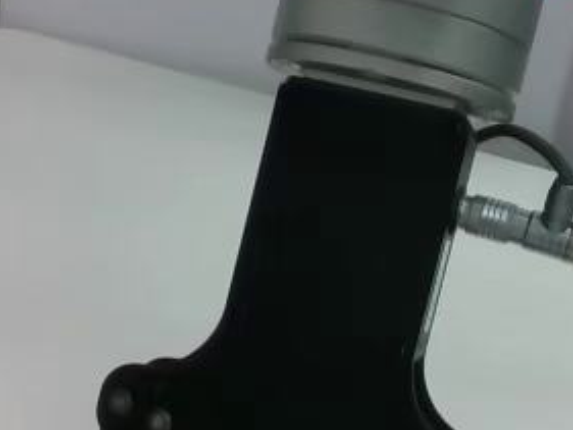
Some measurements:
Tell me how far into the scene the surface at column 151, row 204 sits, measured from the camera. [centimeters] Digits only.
62.1
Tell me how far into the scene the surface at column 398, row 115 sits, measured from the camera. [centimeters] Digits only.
23.9
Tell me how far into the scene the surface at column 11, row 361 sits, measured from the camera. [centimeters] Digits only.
45.8
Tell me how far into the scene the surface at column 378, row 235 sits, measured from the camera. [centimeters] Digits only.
24.1
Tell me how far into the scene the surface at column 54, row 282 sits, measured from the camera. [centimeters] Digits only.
52.4
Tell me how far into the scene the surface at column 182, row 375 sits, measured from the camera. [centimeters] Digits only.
25.1
